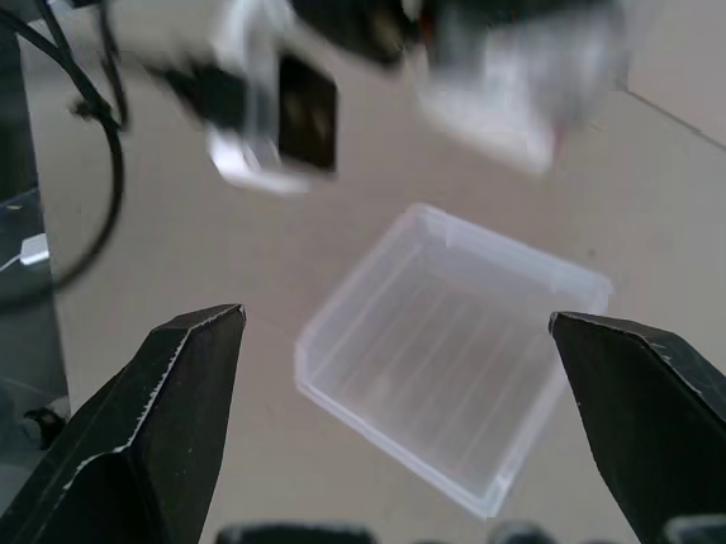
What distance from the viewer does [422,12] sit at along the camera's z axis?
0.155 metres

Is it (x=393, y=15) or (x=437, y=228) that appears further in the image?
(x=437, y=228)

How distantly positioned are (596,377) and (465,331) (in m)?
0.173

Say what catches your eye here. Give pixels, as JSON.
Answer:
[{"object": "clear box", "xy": [452, 363]}, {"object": "jar", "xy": [517, 83]}]

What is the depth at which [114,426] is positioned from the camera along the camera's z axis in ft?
0.195

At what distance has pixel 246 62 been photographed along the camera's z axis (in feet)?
0.533

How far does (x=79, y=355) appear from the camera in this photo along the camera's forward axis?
0.291 meters

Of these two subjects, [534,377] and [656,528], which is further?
[534,377]

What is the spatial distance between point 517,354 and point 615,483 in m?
0.168

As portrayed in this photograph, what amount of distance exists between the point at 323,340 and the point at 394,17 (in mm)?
162

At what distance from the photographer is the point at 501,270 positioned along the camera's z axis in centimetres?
27.3

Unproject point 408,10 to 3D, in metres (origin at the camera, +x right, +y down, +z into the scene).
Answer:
(0.015, -0.084, 0.161)

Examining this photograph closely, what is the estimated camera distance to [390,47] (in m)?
0.174

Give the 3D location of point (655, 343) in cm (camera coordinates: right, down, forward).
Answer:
(4.4, 1.1, 7.4)

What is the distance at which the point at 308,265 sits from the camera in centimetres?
29.9

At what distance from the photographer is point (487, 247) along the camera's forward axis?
280 millimetres

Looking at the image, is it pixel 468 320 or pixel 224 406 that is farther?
pixel 468 320

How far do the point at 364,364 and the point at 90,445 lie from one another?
204mm
